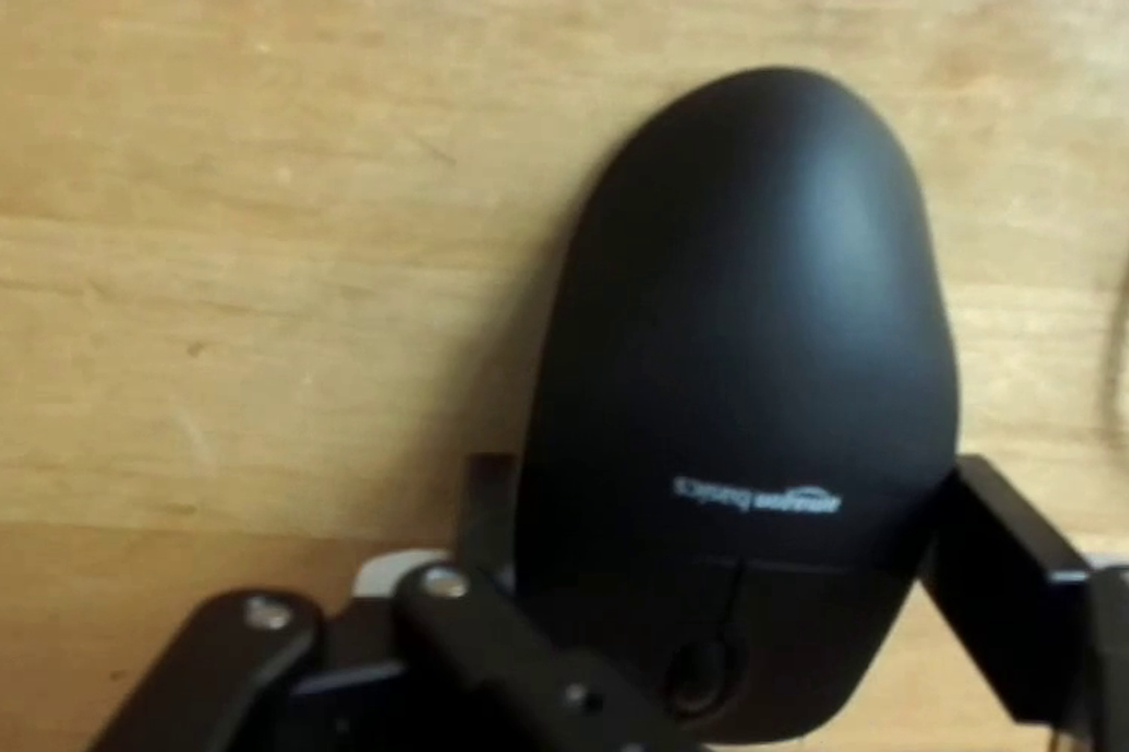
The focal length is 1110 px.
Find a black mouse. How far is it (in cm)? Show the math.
Position in the image: (737, 461)
Opposite edges: (543, 353), (955, 453)
Size in pixels = √((955 - 543)² + (453 - 353)²) = 424 px
True size ≈ 5.7 cm
Distance from the camera = focal length · true size / size in pixels = 1110 · 5.7 / 424 = 14.9 cm
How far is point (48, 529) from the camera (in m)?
0.18
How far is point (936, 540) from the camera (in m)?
0.16
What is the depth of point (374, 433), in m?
0.17
